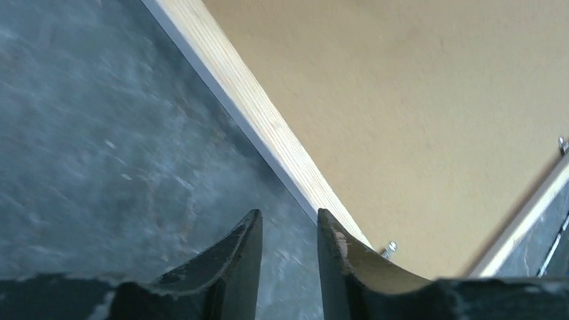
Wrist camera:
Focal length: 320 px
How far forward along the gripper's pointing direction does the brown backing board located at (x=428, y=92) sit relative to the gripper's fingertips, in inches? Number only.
3.4
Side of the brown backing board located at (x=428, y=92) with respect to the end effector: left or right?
right
